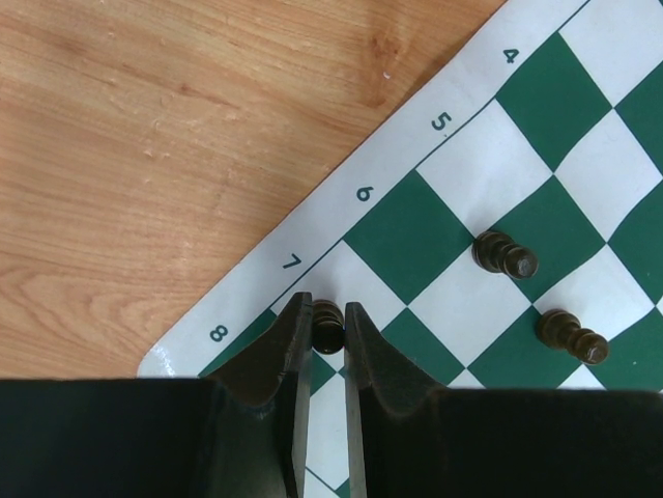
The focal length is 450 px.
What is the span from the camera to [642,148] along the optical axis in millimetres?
175

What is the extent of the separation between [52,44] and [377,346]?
0.14 metres

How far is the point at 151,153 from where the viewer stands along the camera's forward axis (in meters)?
0.15

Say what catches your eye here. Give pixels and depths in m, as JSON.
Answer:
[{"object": "dark pawn", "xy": [327, 313], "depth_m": 0.160}, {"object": "board", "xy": [546, 113], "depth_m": 0.167}]

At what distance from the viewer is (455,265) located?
0.17 meters

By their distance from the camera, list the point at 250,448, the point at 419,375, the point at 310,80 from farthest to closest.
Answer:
1. the point at 310,80
2. the point at 419,375
3. the point at 250,448

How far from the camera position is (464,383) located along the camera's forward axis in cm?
18.1

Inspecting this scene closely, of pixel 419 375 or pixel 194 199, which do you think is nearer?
pixel 419 375

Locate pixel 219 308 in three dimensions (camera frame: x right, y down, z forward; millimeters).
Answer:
(-41, 22, 163)

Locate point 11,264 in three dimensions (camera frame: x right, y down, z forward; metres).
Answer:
(-0.110, 0.005, 0.152)

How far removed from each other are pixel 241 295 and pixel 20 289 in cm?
7.6

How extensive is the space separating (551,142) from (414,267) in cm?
7.0

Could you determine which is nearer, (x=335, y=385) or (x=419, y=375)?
(x=419, y=375)

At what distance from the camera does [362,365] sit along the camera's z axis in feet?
0.29

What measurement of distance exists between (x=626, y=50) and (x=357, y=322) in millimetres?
149

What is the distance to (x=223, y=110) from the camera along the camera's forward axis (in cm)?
15.4

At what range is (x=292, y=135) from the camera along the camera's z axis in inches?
6.22

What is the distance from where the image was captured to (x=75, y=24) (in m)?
0.14
